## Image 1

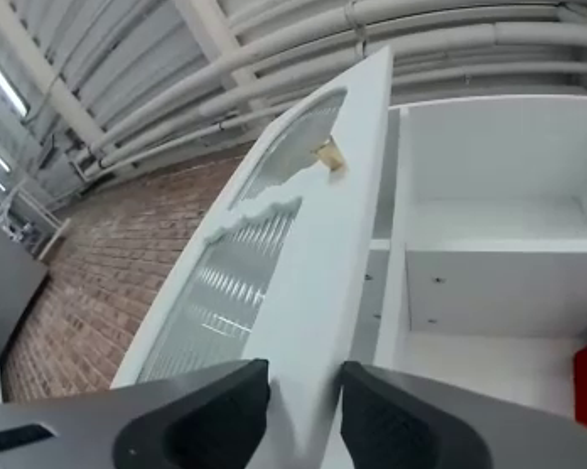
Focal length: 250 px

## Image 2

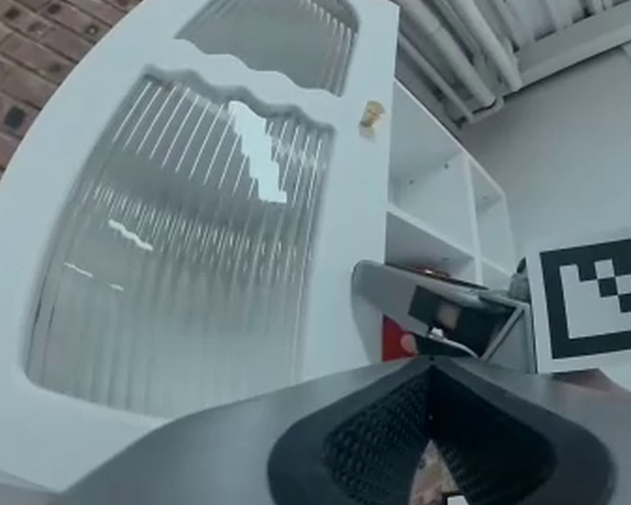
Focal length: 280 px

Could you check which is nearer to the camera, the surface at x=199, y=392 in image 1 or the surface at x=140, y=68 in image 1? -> the surface at x=199, y=392 in image 1
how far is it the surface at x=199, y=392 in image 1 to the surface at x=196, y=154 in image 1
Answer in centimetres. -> 180.5 centimetres
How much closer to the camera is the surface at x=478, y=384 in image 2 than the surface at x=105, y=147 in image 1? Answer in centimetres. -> 182.3 centimetres
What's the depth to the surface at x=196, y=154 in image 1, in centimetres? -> 165.3 centimetres
